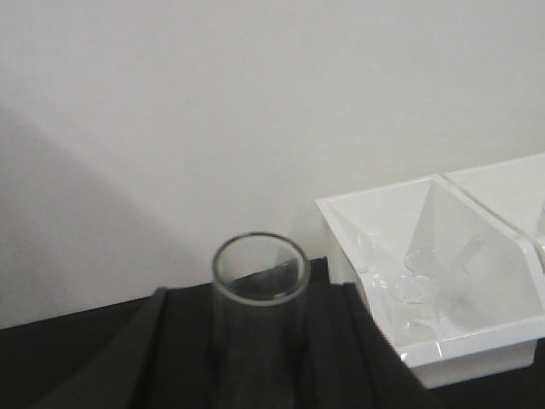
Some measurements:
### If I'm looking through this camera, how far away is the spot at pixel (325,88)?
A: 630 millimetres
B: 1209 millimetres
A

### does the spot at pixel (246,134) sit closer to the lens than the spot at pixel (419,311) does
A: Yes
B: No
B

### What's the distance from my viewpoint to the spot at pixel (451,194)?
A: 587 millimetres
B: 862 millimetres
A

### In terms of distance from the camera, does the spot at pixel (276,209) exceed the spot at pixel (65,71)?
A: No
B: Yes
B

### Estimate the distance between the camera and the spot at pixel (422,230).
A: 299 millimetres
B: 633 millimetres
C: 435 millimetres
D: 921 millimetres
B

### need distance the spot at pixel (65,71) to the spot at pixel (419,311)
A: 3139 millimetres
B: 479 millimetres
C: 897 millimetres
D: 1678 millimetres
B

